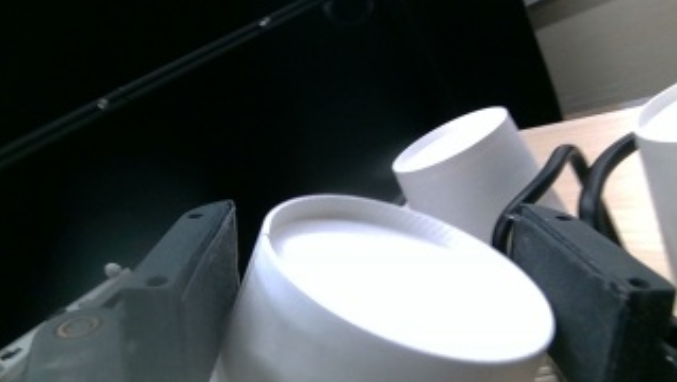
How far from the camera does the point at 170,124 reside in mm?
1136

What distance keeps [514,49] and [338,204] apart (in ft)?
4.557

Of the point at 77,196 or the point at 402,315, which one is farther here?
the point at 77,196

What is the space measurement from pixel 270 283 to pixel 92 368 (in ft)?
0.093

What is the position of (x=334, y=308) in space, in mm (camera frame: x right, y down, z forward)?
(-1, 18, 68)

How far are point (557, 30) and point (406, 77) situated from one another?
0.527m

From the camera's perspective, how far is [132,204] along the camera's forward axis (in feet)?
3.535

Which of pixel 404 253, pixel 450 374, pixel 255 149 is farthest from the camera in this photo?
pixel 255 149

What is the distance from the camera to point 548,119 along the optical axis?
138.5 cm

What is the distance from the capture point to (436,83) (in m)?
1.499

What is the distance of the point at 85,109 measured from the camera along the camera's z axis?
103.2 cm

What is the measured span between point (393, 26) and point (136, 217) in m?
0.987

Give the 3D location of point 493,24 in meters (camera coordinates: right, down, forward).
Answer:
(0.441, -0.474, 1.332)

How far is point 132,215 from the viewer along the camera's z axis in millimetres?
1076

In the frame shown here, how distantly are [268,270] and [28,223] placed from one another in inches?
43.43

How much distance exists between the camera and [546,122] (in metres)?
1.388

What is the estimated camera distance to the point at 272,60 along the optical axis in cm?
130.1

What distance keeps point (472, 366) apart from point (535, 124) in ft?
4.812

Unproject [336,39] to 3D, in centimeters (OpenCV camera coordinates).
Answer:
(-0.7, -46.2, 142.1)

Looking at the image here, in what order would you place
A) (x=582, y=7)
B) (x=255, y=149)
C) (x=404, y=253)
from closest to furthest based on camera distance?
(x=404, y=253) → (x=255, y=149) → (x=582, y=7)

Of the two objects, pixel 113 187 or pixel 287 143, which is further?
pixel 287 143

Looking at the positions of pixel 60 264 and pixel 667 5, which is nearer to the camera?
pixel 60 264

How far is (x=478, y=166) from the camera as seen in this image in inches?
6.97
